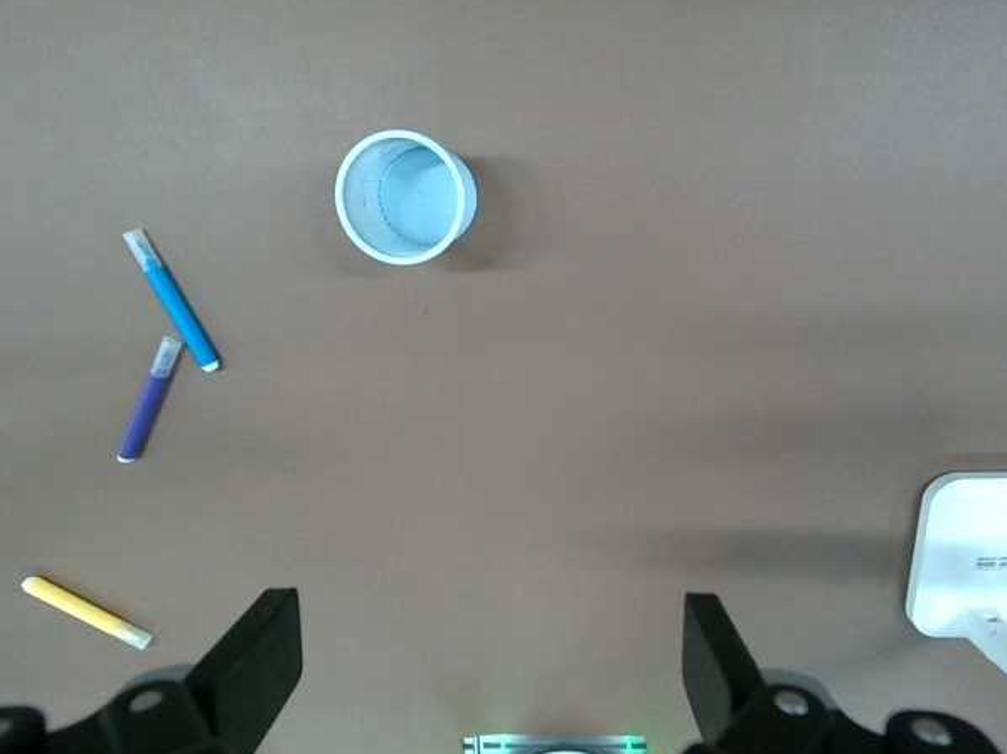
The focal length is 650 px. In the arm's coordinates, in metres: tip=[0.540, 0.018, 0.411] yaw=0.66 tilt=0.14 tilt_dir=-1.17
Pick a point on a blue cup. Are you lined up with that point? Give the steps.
Blue cup: pixel (406, 192)
Where the gripper would land: (542, 321)
Error right in the picture: about -0.110 m
Error up in the picture: about 0.108 m
Picture right, in the arm's axes = (cos(yaw), sin(yaw)) = (cos(0.66), sin(0.66)) = (0.790, 0.613)
Picture up, in the arm's axes = (-sin(yaw), cos(yaw)) = (-0.613, 0.790)
Move = error right * picture right + error up * picture up = -0.110 * (0.790, 0.613) + 0.108 * (-0.613, 0.790) = (-0.153, 0.018) m
New position = tip + move = (0.540, 0.018) + (-0.153, 0.018) = (0.387, 0.036) m
Distance to move = sqrt((-0.153)^2 + 0.018^2) = 0.154 m
Lined up (within 0.02 m)? 0.154 >= 0.02, so no
